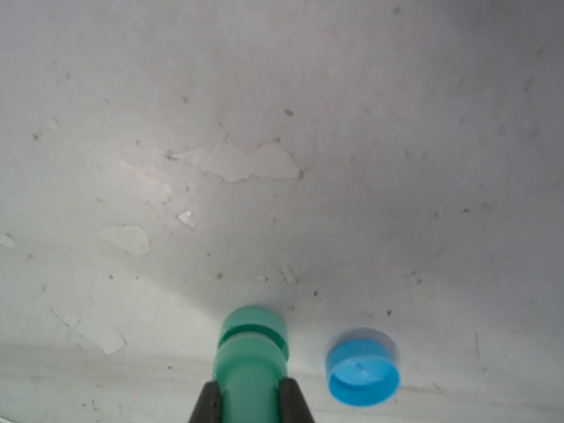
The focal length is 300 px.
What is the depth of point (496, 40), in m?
0.073
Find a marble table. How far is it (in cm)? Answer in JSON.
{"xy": [150, 107], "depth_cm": 8.4}
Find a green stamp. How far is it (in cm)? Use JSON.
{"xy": [250, 422], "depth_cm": 7.6}
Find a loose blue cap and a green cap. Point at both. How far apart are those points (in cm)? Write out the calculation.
Loose blue cap: at (363, 367), depth ≈ 11.6 cm
Green cap: at (253, 321), depth ≈ 10.7 cm
Offset across the image ≈ 4.7 cm
Depth offset = 11.6 - 10.7 = 0.9 cm
Total distance = √(offset across the image² + depth offset²) = √(4.7² + 0.9²) = 4.8 cm
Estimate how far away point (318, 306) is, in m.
0.108
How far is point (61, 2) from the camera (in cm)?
7.6
